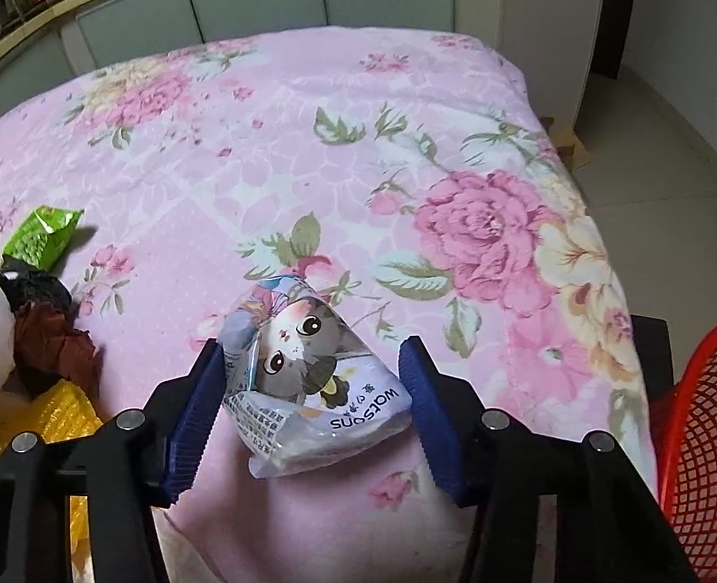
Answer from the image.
Q1. For pixel (4, 297) and the green wrapper at (41, 236), whose distance to the camera is larger?
A1. The green wrapper at (41, 236).

Q2. How far is pixel (438, 410) from where the picture was taken, in cm?
A2. 8.9 centimeters.

Q3. From where the camera sits, does the crumpled tissue pack at (310, 380) lie nearer than pixel (592, 147)?
A3. Yep.

Q4. depth of pixel (280, 159)
[cm]
A4. 21.1 centimeters.

Q5. depth from camera for pixel (189, 194)
[cm]
A5. 20.2 centimeters.

Q6. How far does pixel (325, 244) lie from the point of view of this shot, in cm?
A6. 17.5 centimeters.

Q7. i need the depth for pixel (324, 559)
[cm]
A7. 10.5 centimeters.

